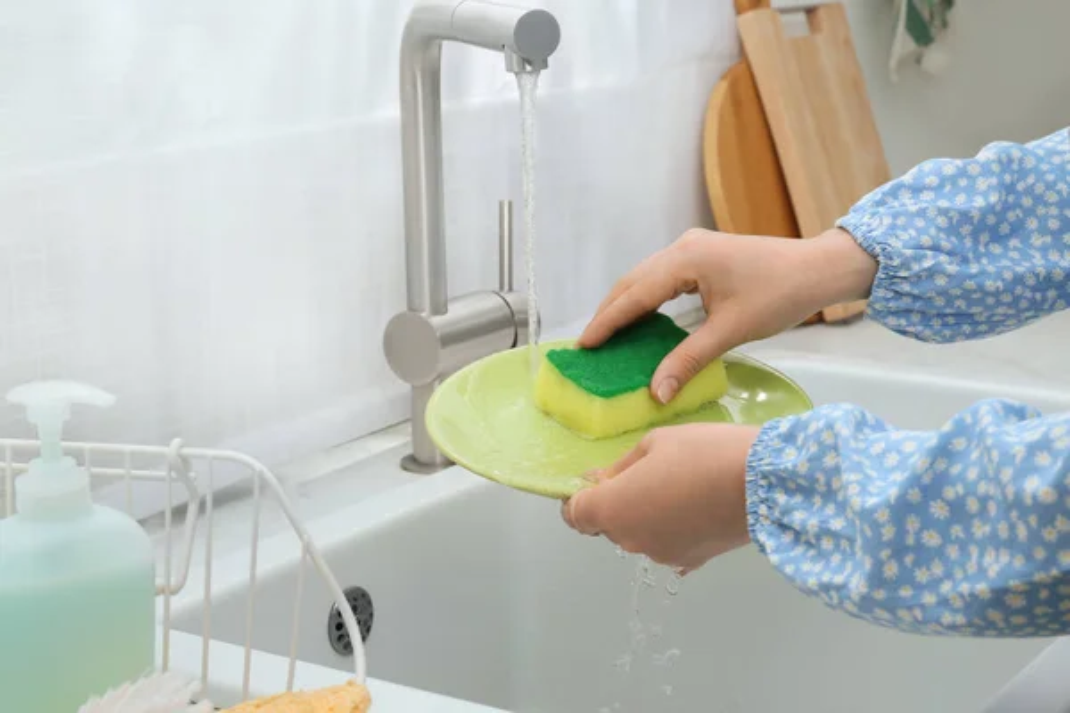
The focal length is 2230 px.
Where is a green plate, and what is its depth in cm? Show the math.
Pixel: (555, 451)
Endpoints: (430, 434), (808, 398)
Span in pixels = √((808 − 430)² + (434 − 398)²) = 380 px
Actual span ≈ 20.0 cm
Distance = focal length × actual span ÷ span in pixels = 2230 × 20.0 ÷ 380 = 117.4 cm
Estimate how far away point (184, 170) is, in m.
1.276
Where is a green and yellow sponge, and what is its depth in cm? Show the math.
Pixel: (621, 382)
Endpoints: (535, 396), (723, 366)
Span in pixels = √((723 − 535)² + (396 − 366)²) = 190 px
Actual span ≈ 10.0 cm
Distance = focal length × actual span ÷ span in pixels = 2230 × 10.0 ÷ 190 = 117.4 cm
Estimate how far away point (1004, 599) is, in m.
0.901
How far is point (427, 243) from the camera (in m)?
1.366
